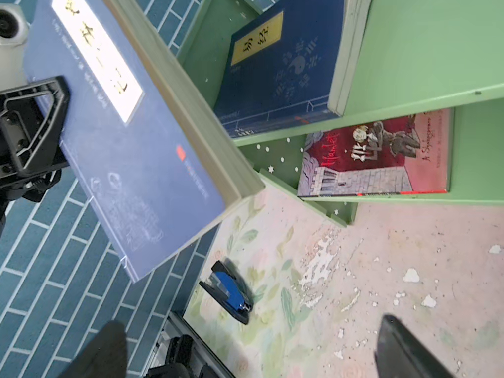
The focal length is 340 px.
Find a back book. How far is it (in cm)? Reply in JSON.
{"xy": [388, 156], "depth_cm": 38.5}
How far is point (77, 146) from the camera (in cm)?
24.1
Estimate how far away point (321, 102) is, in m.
0.254
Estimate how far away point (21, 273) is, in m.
0.656
